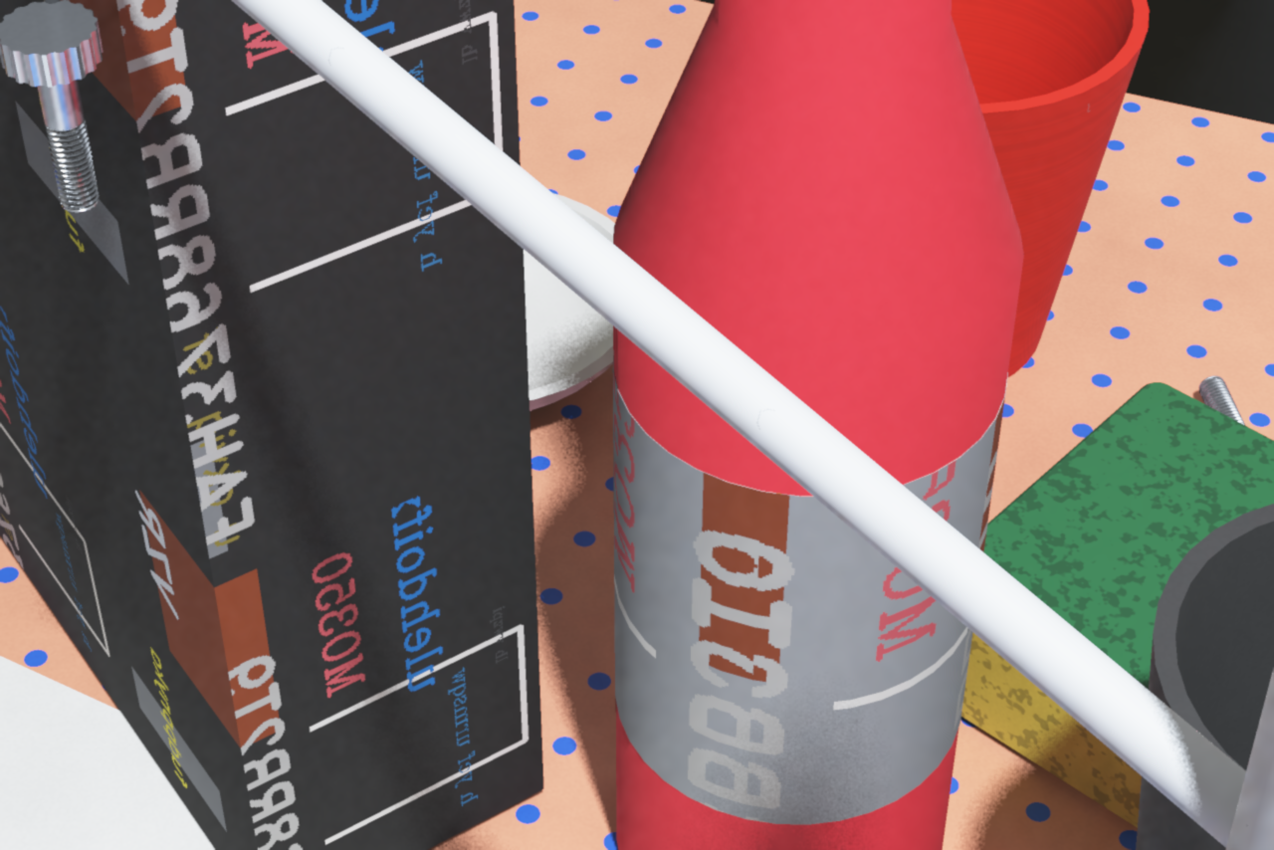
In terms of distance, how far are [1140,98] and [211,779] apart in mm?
318

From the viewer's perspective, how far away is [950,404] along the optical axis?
1.143 feet

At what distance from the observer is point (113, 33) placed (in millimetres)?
309

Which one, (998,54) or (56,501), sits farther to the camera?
(998,54)

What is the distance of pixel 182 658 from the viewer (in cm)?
41.0

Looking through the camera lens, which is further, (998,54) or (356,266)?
(998,54)

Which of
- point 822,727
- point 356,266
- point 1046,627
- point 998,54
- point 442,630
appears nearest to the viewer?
point 1046,627

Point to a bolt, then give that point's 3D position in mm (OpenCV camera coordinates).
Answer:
(56, 66), at (-69, -43, 291)

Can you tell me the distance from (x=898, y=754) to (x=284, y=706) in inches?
3.94

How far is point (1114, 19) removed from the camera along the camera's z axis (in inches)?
20.21

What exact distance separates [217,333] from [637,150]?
0.904 ft

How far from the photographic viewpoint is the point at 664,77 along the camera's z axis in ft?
2.071

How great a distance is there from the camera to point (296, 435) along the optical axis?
1.198 ft

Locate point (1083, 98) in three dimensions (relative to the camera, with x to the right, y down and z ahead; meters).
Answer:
(0.088, -0.064, 0.481)

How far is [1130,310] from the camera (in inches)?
22.15

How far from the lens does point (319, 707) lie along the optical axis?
0.405 metres

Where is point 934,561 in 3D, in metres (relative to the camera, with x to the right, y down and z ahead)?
(0.027, 0.012, 0.220)

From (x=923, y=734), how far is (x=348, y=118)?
0.141 metres
